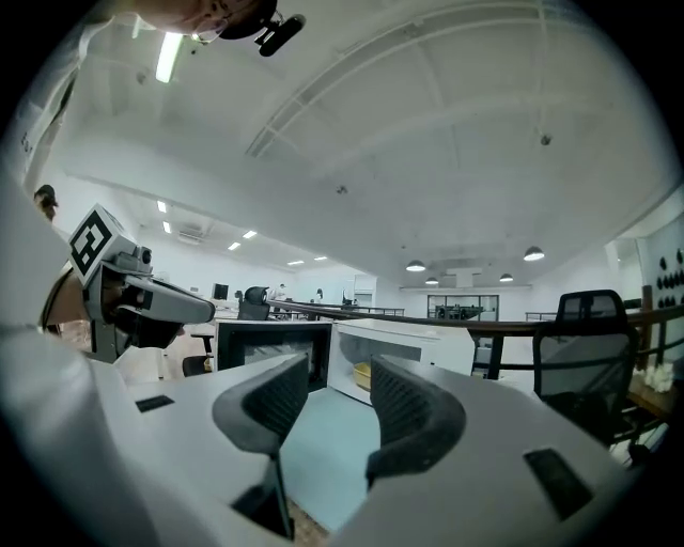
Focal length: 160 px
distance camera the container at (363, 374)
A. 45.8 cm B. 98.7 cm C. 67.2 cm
A
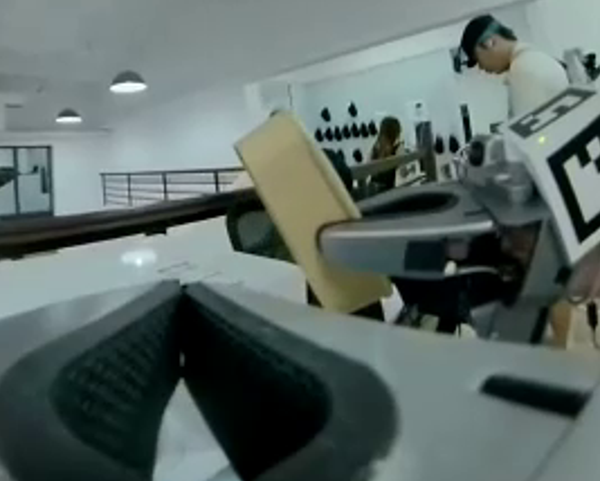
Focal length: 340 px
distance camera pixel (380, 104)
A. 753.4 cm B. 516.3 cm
B
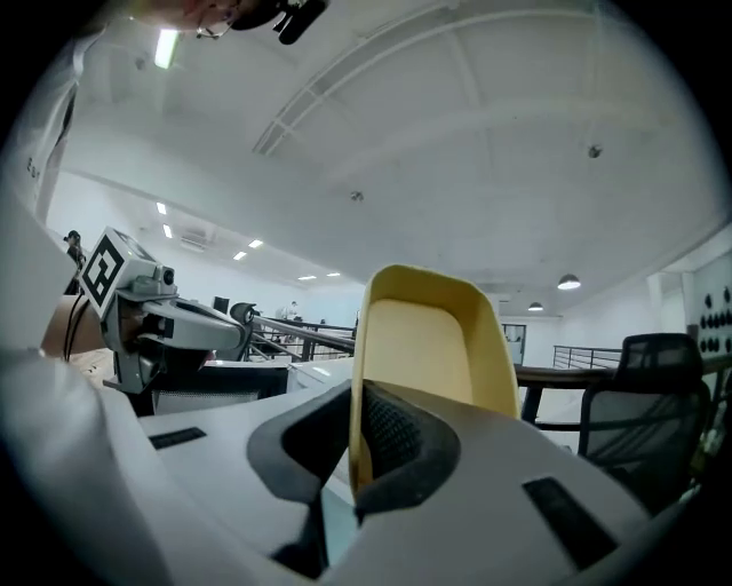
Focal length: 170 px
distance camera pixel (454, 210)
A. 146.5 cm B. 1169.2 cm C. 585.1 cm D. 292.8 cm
D
